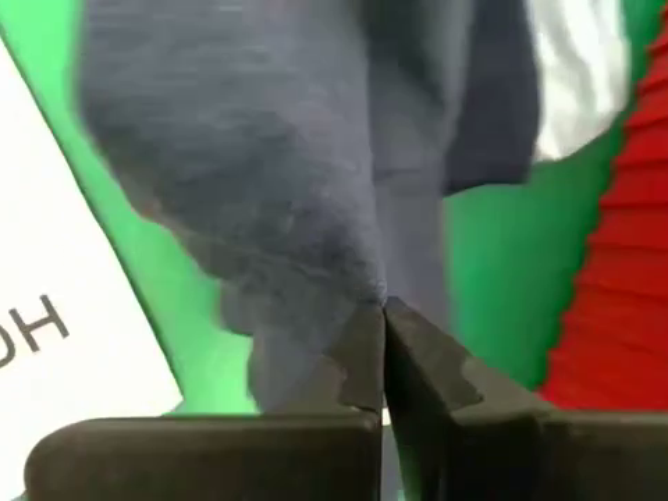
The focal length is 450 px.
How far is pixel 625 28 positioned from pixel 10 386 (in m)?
0.499

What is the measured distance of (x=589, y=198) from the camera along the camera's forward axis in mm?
370

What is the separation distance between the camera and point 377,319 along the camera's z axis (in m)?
0.091

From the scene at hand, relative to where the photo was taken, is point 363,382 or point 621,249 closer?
point 363,382

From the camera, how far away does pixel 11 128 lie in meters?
0.263

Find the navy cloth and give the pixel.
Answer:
(338,272)

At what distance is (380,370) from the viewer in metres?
0.072

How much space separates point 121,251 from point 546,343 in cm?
32.7

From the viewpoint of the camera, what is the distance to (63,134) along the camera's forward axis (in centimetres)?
27.2

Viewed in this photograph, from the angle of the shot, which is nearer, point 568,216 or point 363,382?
point 363,382

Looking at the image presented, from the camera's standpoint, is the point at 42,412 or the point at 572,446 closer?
the point at 572,446

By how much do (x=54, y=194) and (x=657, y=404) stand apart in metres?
0.371

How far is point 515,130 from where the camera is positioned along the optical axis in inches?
11.19

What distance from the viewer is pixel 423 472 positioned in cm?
7.2

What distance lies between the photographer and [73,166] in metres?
0.275

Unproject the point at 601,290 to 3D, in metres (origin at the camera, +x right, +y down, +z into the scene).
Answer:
(0.190, 0.028, 0.321)

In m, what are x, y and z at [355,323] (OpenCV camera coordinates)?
(0.004, 0.014, 0.089)

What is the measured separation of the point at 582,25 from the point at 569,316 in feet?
0.663
